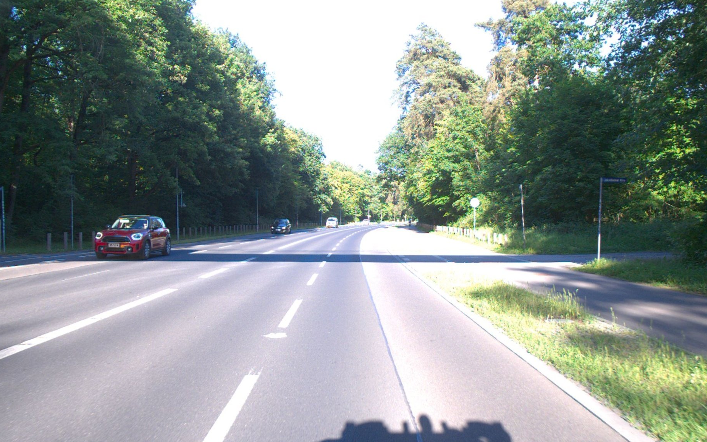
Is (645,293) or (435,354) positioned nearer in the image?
(435,354)

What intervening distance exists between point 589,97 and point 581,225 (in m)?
7.54

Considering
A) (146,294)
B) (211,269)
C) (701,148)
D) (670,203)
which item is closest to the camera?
(146,294)

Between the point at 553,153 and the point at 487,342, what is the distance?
30451 millimetres

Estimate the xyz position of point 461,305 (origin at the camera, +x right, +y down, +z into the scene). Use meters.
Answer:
(2.07, 1.53, 11.90)

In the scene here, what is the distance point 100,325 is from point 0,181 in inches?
1021

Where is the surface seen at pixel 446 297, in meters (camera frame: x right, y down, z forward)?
(1.95, 1.52, 13.04)

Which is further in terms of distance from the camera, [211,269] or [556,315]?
[211,269]

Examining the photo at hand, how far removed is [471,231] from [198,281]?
104 ft

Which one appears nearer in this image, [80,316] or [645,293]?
[80,316]

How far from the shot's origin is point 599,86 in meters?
35.2

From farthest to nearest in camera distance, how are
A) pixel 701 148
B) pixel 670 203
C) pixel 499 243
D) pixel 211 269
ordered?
pixel 670 203
pixel 499 243
pixel 211 269
pixel 701 148

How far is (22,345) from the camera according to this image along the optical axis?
7595 mm

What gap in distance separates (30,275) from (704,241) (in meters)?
18.4

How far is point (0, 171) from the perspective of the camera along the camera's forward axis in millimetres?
30603

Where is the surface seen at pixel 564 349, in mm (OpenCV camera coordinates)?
(2555, 1480, 7517)

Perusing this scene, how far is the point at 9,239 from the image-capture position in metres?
31.4

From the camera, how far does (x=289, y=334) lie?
8.42m

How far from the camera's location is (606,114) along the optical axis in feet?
123

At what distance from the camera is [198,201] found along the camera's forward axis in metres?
60.8

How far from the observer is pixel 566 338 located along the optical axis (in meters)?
8.28

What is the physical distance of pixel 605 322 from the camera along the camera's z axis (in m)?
9.43

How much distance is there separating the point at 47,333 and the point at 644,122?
16.2m
